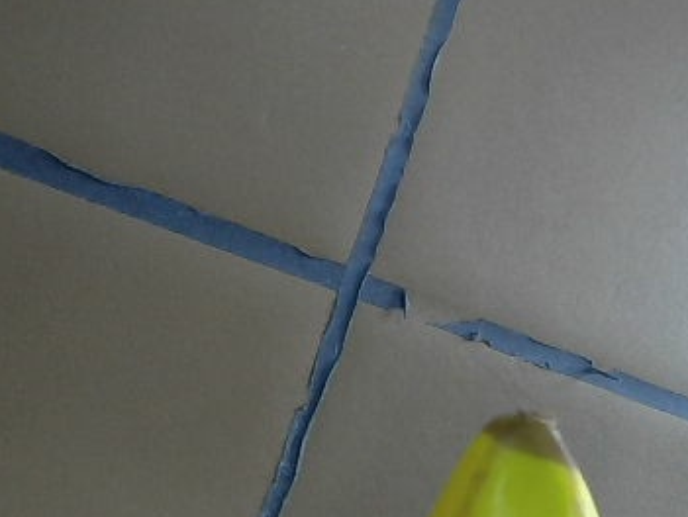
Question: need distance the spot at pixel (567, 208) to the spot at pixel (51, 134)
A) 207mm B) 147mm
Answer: A

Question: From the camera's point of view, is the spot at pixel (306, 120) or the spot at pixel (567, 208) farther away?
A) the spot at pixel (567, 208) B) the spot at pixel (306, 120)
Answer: A

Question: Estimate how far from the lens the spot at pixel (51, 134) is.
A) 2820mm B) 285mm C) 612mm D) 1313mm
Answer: B

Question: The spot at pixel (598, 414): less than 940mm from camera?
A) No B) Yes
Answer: B

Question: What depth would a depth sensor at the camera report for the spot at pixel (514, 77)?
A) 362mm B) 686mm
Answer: A

